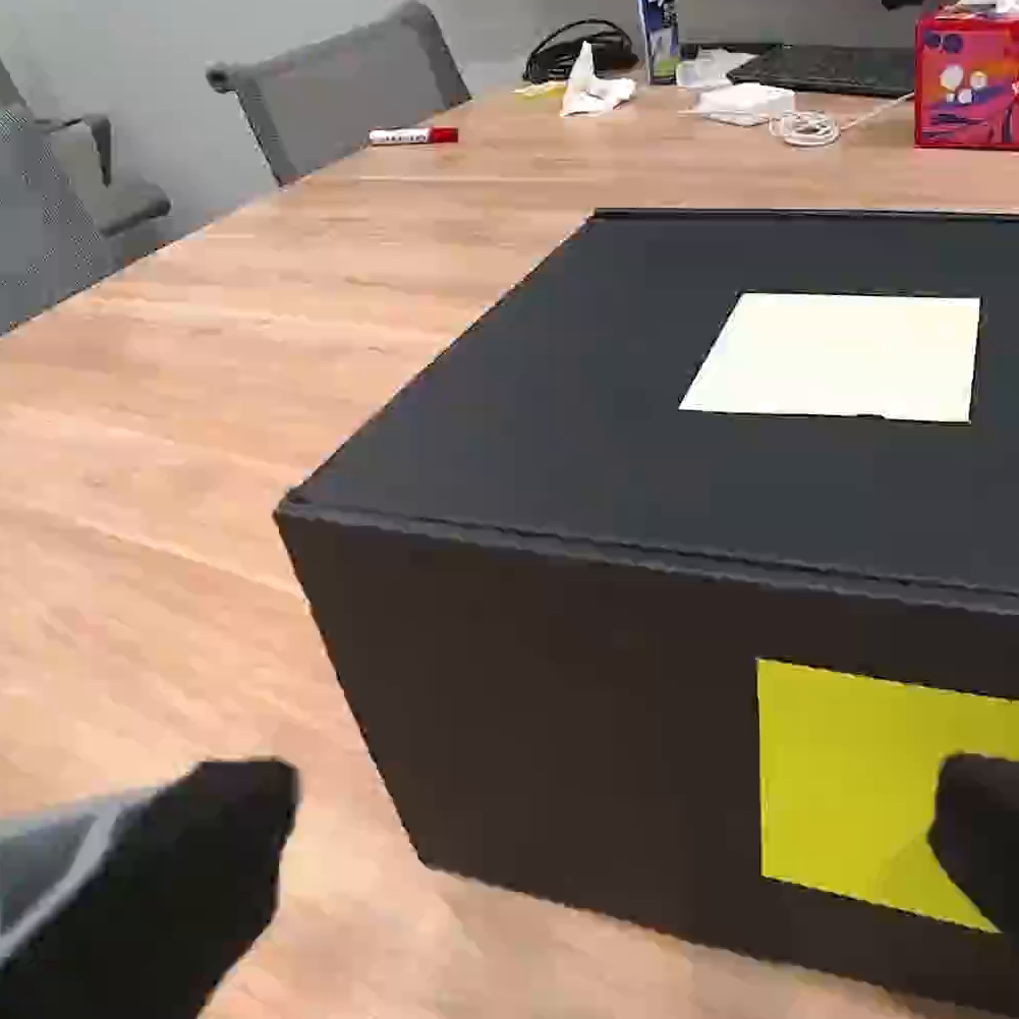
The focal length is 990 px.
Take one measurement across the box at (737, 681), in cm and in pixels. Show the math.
Actual size: about 26.6 cm
Edges: (734, 952), (744, 210)
Size in the image = sqrt((744 - 734)^2 + (952 - 210)^2) = 742 px
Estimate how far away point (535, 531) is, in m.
0.23
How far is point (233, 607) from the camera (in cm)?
47.7
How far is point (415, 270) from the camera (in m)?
0.84
